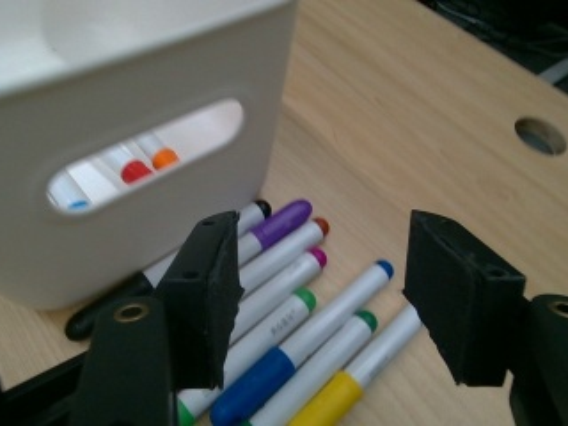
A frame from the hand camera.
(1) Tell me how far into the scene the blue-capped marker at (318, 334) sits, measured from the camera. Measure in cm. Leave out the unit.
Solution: 21.1
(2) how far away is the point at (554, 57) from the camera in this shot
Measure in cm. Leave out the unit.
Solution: 168.1
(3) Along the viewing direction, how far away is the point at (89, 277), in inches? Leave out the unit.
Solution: 7.5
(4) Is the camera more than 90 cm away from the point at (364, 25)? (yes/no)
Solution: no
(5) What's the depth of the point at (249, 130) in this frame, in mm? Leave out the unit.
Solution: 188
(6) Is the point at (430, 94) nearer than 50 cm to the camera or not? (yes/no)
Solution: yes
